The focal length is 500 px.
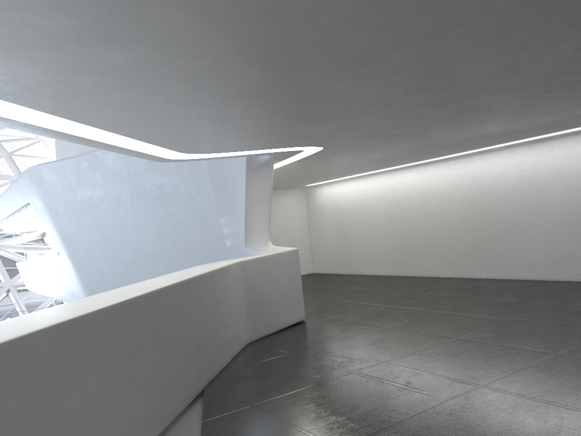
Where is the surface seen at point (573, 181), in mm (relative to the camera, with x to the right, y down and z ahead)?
(7377, -953, 13097)

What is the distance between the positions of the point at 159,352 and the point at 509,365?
4798mm

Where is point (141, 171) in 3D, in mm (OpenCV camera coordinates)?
(-5160, -1602, 17432)

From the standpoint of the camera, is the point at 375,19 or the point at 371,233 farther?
the point at 371,233

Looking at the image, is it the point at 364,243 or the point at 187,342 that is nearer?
the point at 187,342

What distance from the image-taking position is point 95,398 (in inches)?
188

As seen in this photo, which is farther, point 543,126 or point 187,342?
point 543,126

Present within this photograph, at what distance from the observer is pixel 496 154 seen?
14824 millimetres

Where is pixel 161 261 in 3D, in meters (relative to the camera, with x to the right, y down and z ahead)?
(-4.38, 1.50, 17.17)

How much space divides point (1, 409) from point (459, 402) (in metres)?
4.76

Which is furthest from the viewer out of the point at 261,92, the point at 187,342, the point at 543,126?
the point at 543,126

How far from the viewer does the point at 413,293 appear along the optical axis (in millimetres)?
14158

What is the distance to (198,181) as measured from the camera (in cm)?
1619

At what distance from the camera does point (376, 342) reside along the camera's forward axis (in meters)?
9.13

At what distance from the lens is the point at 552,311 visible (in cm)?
1006

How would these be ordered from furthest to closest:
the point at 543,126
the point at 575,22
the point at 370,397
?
the point at 543,126 > the point at 370,397 > the point at 575,22

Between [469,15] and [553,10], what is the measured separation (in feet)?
2.73

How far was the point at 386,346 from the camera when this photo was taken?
346 inches

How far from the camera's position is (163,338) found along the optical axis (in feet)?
20.8

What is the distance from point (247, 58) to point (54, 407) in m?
3.42

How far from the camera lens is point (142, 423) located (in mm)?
5583

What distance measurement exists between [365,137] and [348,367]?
15.2 ft

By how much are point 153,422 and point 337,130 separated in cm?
565
